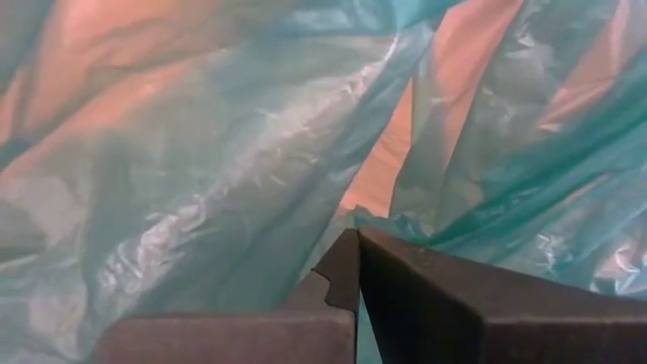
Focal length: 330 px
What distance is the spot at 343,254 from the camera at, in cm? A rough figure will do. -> 8 cm.
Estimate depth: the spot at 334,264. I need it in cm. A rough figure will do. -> 8 cm.
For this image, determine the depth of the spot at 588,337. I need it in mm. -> 34 mm.
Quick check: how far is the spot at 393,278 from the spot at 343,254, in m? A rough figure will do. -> 0.02 m.
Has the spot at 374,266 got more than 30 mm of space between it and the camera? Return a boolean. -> True
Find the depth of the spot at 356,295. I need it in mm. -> 64 mm.
